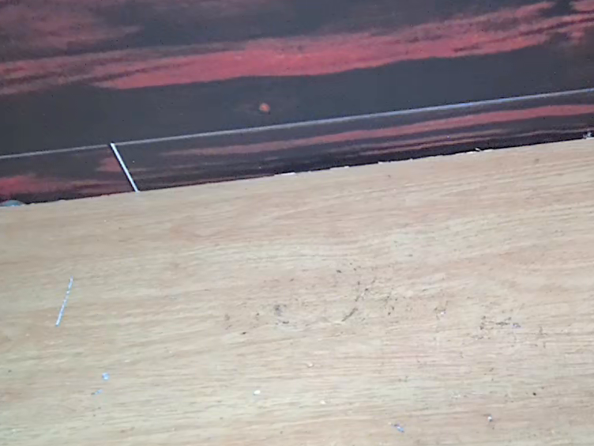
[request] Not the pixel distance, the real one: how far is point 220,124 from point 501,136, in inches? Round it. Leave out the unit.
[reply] 9
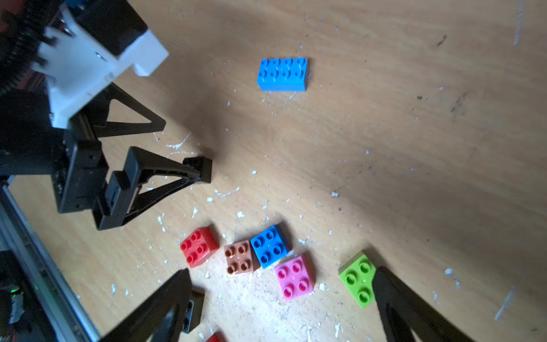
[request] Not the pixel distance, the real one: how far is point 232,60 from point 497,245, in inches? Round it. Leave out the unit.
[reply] 14
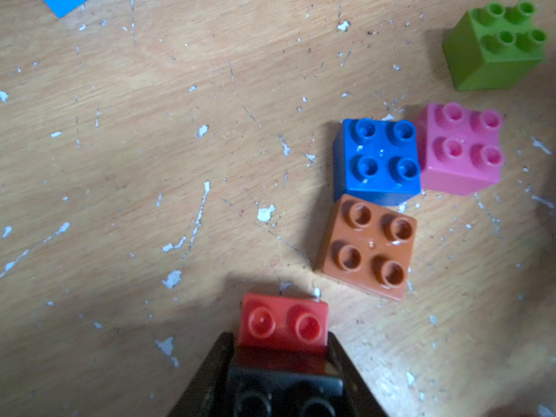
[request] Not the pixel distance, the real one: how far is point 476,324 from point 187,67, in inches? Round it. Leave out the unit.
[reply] 7
